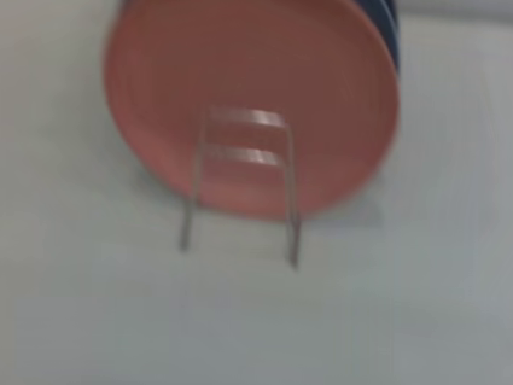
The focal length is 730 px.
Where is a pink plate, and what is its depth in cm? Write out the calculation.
Pixel: (252, 73)
Edge pixels: (109, 101), (397, 101)
Apparent span = 397 - 109 = 288 px
Real span ~ 20.0 cm
Depth = focal length * real span / apparent span = 730 * 20.0 / 288 = 50.7 cm
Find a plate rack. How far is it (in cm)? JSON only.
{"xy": [246, 156], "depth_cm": 55.4}
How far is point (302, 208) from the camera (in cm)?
55.9
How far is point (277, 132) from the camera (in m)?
0.540
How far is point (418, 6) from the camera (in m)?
0.730
